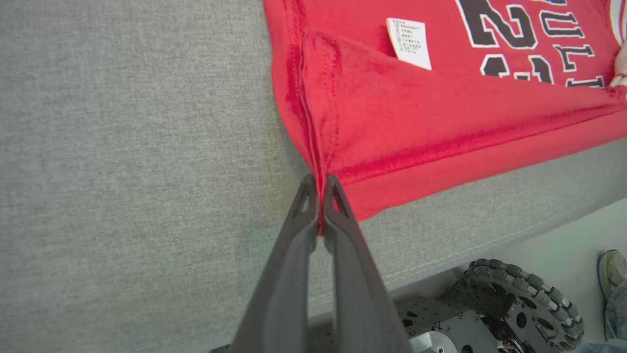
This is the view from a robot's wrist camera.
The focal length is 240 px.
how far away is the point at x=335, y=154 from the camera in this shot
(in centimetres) 12.8
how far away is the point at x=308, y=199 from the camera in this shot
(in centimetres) 9.3
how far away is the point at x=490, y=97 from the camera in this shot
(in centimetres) 16.1
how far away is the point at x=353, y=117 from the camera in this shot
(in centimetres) 13.3
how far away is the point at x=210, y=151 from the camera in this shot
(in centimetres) 11.8
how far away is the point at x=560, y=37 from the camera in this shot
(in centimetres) 19.5
